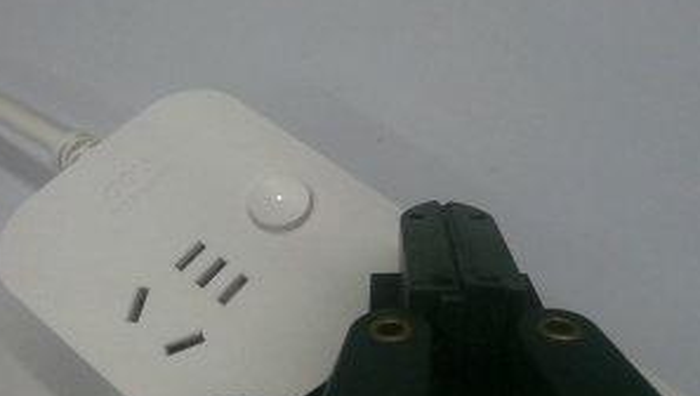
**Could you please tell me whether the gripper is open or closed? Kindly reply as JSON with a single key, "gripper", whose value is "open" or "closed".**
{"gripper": "closed"}

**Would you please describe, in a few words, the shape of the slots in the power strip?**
Narrow rectangles

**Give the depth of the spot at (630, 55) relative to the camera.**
19.0 cm

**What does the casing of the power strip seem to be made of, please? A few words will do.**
White plastic

